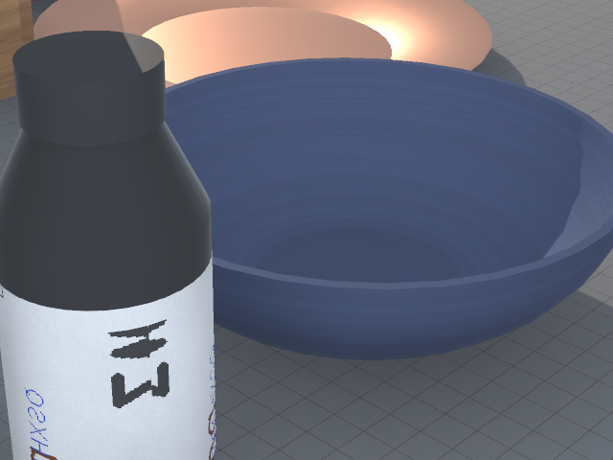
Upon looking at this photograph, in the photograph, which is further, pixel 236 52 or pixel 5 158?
pixel 236 52

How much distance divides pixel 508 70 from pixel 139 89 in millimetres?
343

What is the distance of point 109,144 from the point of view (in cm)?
24.5

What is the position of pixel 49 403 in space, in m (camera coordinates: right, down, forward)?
(-0.054, 0.037, 0.263)

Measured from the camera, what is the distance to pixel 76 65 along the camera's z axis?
24.4 cm

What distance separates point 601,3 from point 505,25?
0.219 feet

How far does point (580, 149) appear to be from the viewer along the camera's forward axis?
0.395m

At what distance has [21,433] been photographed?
0.274 meters

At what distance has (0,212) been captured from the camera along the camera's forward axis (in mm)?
253

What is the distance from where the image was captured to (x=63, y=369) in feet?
0.845

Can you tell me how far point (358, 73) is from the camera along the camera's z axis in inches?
17.19

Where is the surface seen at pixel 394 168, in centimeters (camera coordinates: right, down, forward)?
(3.0, -2.1, 43.3)

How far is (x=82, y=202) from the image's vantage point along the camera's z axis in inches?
9.62

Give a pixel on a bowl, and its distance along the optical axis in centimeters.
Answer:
[391, 202], 42.7 centimeters

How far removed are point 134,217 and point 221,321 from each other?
0.283 ft

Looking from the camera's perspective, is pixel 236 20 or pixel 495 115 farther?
pixel 236 20

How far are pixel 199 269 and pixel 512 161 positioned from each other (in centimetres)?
18.2

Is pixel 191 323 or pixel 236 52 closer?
pixel 191 323
